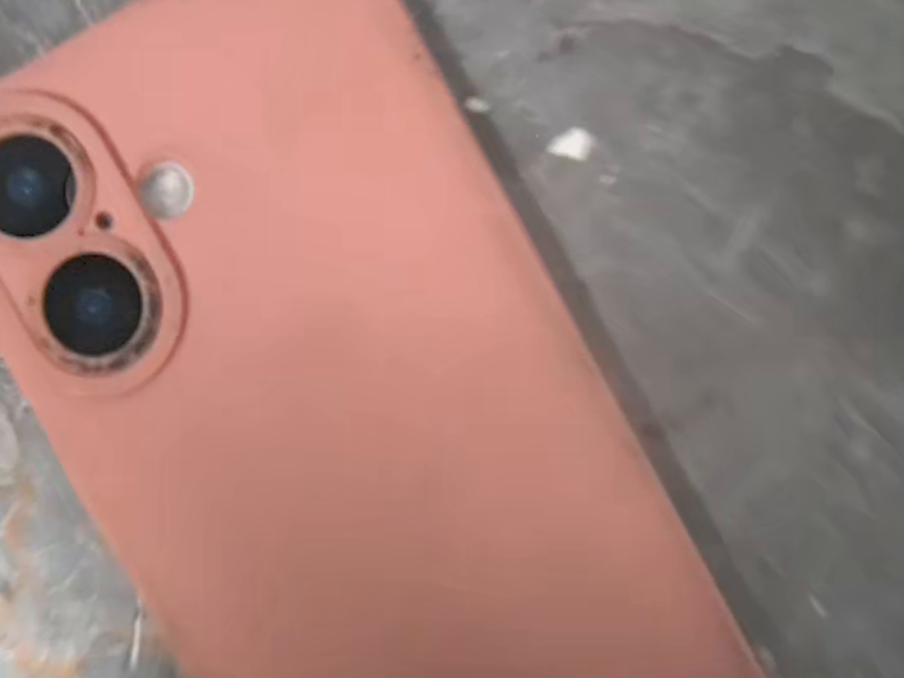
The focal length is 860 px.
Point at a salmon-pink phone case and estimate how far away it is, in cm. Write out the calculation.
Pixel: (353, 478)
Endpoints: (148, 616), (600, 356)
Size in the image = √((600 - 148)² + (616 - 356)²) = 521 px
True size ≈ 7.8 cm
Distance = focal length × true size / size in the image = 860 × 7.8 / 521 = 12.9 cm
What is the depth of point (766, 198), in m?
0.141
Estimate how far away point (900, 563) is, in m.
0.144
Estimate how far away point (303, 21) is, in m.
0.126
